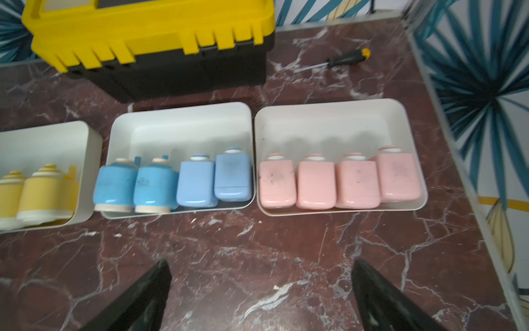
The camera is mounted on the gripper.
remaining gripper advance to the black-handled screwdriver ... 38.7 centimetres.
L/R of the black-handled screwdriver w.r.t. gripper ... Right.
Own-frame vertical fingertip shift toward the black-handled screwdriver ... Up.
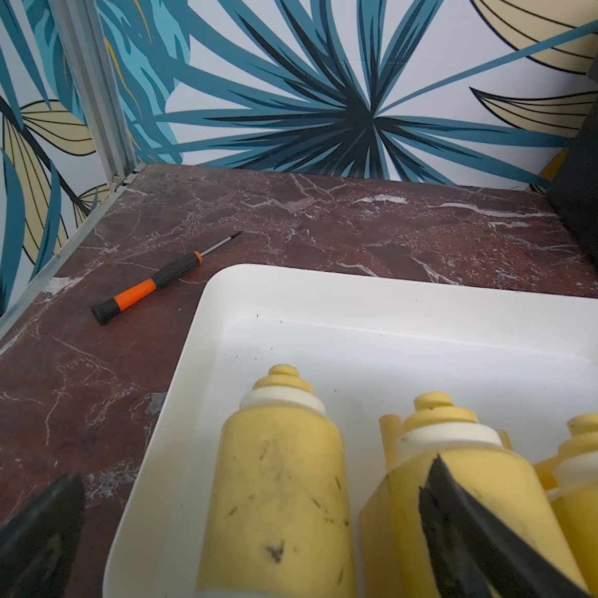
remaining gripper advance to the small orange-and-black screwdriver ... 16.1 centimetres.
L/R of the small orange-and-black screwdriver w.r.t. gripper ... Left.
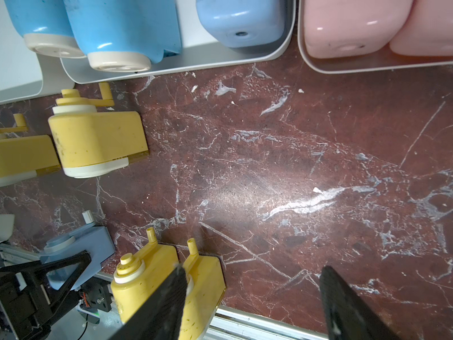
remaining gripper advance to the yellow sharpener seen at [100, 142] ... 13.6 centimetres.
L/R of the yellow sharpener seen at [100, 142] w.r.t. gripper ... Left.
